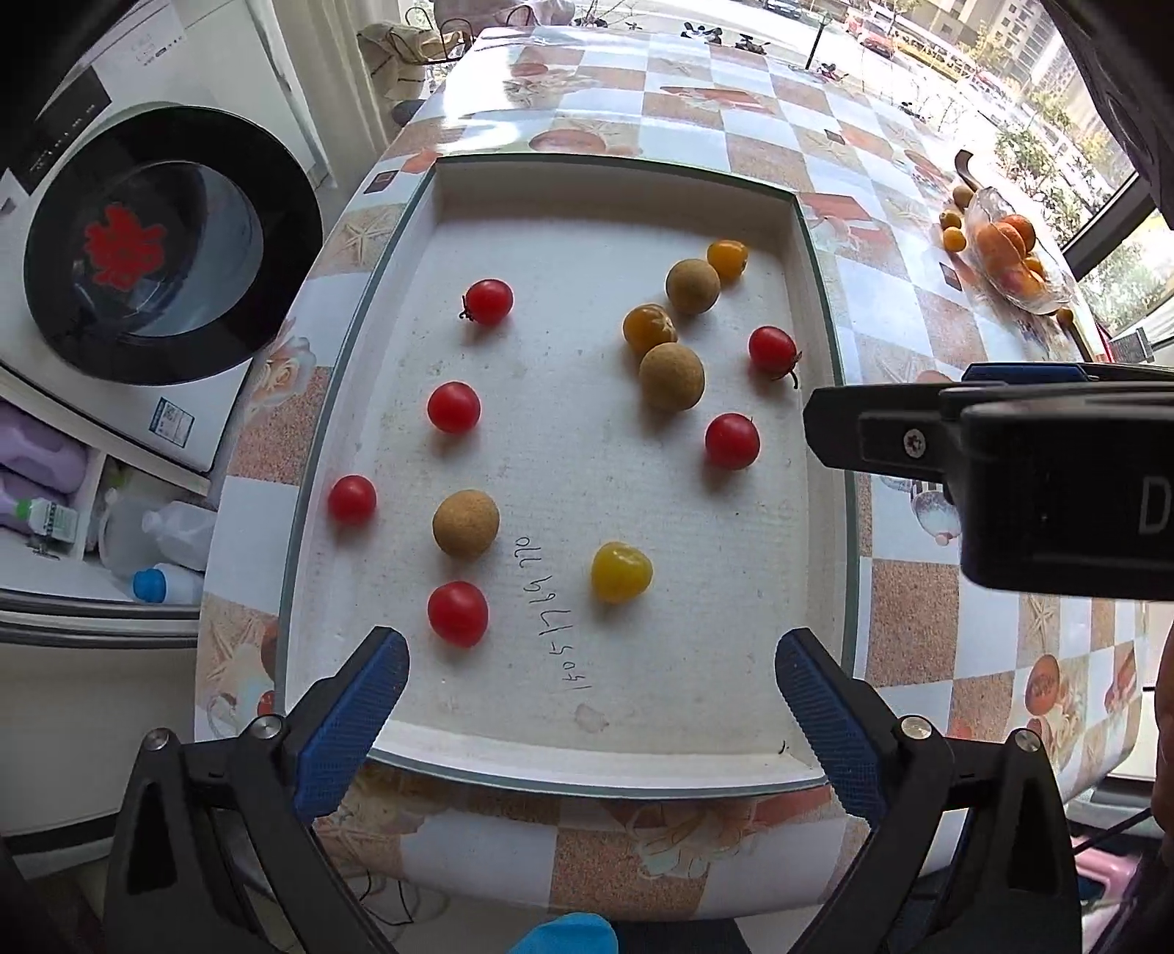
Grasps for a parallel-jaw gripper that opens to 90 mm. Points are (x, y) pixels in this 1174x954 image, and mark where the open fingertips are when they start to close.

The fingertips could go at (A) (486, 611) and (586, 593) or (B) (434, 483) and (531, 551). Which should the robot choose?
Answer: B

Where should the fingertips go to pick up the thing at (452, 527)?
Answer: [[426, 534], [519, 519]]

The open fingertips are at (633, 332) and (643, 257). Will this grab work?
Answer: No

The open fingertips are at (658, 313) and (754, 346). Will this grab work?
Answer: No

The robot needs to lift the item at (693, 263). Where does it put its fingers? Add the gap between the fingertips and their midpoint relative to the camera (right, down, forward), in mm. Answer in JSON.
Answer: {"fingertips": [[642, 284], [734, 316]], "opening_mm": 48, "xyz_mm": [47, -98, 201]}

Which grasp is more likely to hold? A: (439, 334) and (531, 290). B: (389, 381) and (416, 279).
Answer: A

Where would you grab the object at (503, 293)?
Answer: [[439, 328], [537, 300]]

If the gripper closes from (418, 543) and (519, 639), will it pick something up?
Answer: No

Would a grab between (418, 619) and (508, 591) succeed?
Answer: Yes

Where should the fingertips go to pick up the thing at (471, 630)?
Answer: [[418, 591], [509, 639]]

